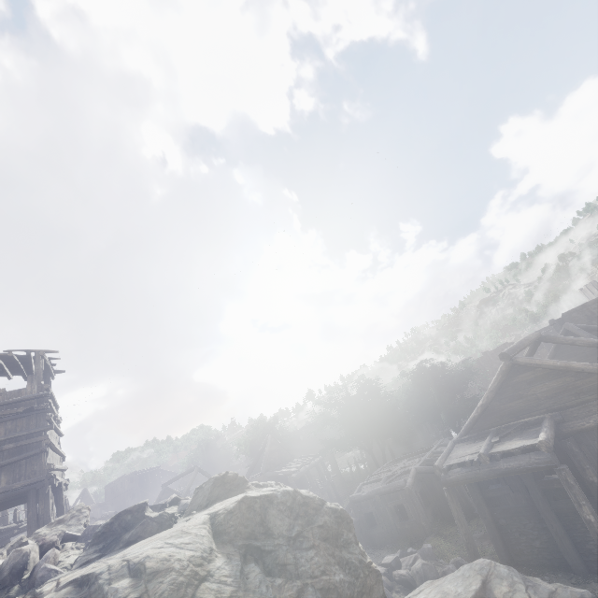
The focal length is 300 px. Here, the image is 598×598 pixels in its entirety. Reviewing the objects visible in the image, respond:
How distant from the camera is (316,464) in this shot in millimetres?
32844

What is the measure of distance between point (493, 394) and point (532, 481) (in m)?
3.46

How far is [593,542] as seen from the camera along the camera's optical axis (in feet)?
35.7

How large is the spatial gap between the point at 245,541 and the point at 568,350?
88.2ft

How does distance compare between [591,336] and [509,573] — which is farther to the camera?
[591,336]

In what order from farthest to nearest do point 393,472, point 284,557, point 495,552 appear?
point 393,472 → point 495,552 → point 284,557

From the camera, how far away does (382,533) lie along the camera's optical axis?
19375 millimetres

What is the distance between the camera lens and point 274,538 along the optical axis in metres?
5.57

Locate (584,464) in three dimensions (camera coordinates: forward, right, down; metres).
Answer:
(11.05, 10.55, 6.13)

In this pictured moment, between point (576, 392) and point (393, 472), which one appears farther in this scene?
point (393, 472)

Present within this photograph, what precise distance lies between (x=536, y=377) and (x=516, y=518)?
613 centimetres

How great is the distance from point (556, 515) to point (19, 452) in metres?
21.3

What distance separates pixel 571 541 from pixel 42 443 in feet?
69.0

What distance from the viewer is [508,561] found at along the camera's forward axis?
41.5 ft

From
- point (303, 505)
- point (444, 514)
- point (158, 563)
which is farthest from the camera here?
point (444, 514)

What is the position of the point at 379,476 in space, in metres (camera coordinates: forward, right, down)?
(23.73, 6.42, 14.06)

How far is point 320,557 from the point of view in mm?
5410

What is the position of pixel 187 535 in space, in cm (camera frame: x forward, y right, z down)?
(495, -185, 392)

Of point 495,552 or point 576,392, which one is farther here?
point 495,552

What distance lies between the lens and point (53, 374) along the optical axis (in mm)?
16000

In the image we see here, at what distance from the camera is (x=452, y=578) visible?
9.98 meters

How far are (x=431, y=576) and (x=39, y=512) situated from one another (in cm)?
1540

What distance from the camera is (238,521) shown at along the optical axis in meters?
5.59
